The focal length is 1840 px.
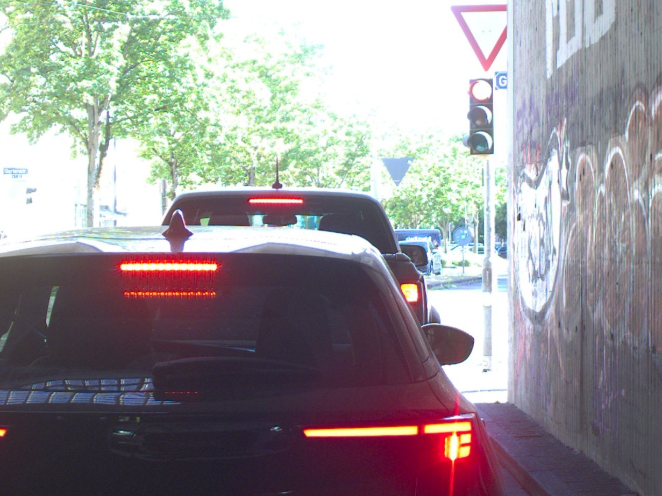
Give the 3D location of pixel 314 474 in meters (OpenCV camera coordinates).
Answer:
(-0.04, 0.53, 4.30)

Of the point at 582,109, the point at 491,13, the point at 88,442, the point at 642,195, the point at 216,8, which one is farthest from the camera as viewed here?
the point at 216,8

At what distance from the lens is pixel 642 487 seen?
1033 centimetres

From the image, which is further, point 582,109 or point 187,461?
point 582,109

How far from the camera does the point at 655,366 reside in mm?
10035

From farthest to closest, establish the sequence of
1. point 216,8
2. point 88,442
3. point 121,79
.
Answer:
point 216,8, point 121,79, point 88,442

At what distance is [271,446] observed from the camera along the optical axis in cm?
431

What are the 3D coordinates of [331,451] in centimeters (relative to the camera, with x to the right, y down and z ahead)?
(0, 48, 434)

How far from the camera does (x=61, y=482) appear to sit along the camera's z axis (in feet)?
14.4

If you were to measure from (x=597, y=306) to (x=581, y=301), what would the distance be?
77 centimetres

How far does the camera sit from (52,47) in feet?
179

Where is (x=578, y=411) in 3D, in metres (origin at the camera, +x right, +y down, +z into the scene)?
(1.71, 1.12, 12.69)

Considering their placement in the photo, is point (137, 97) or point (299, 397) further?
point (137, 97)

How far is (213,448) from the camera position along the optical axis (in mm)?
4243

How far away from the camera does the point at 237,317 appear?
15.4ft

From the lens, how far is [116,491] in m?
4.28

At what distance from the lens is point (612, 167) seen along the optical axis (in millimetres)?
11324

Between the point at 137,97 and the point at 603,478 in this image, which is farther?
the point at 137,97

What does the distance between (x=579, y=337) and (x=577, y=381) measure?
0.99 ft

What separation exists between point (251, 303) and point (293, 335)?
0.20 metres

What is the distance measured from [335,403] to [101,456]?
60 cm

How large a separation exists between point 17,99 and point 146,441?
52.7m

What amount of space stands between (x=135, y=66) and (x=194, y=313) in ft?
175
